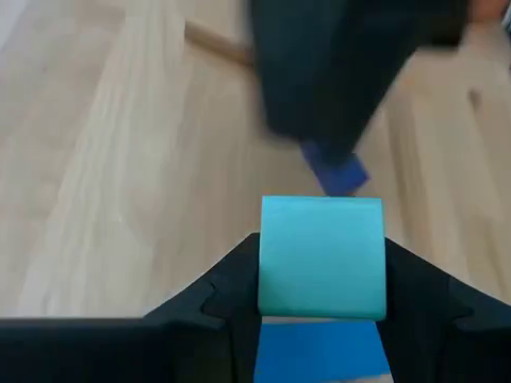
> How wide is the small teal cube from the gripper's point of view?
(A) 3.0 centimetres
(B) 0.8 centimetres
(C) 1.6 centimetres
A
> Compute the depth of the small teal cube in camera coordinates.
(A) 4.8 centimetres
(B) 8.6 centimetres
B
